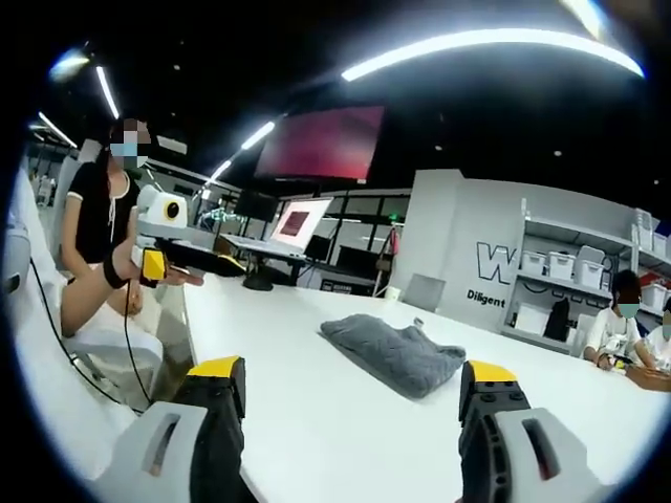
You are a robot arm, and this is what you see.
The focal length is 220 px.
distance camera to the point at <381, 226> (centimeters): 414
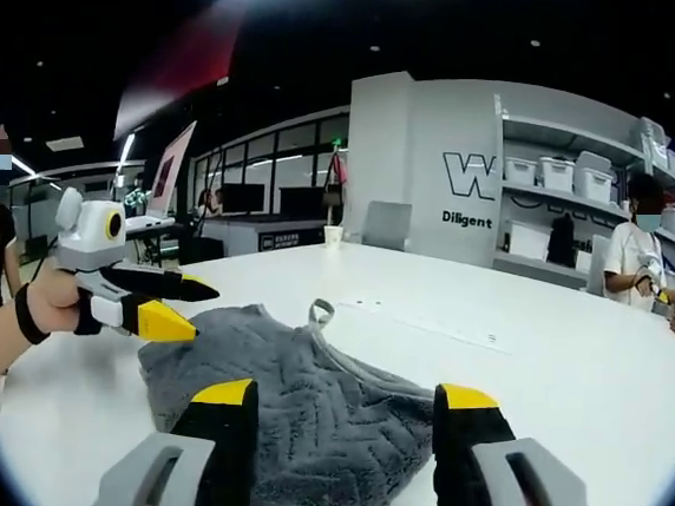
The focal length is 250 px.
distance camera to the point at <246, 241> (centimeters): 223
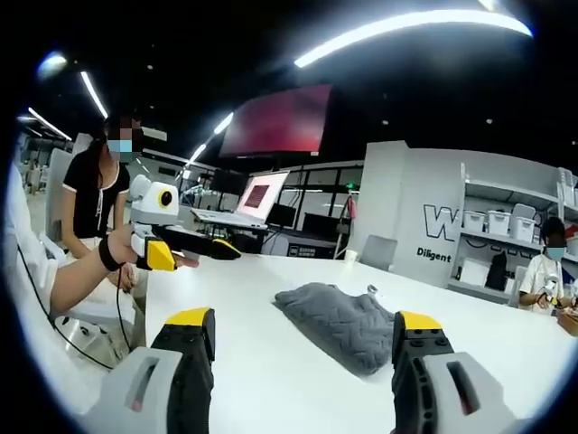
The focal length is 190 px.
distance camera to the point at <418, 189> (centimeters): 244
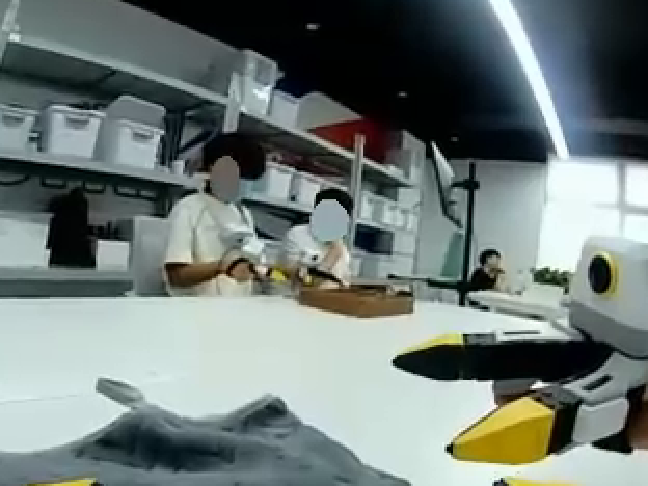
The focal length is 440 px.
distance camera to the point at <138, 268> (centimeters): 178
